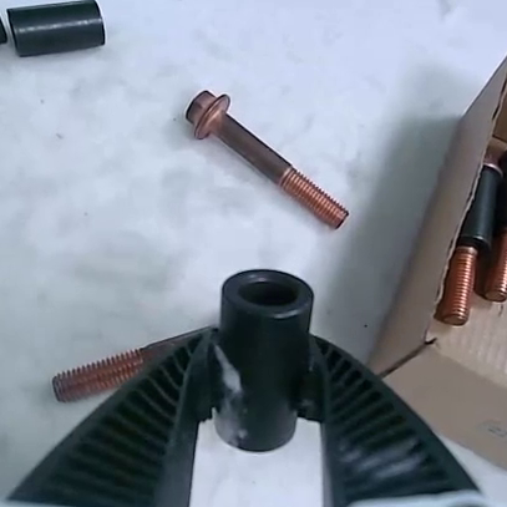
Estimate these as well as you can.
* **nearer to lens (the upright black sleeve located at <260, 398> / the cardboard box located at <430, 255>):** upright black sleeve
* **the upright black sleeve located at <260, 398> measured width (centimetres):** 2.1
* **length (the upright black sleeve located at <260, 398>) (centimetres):** 4.2
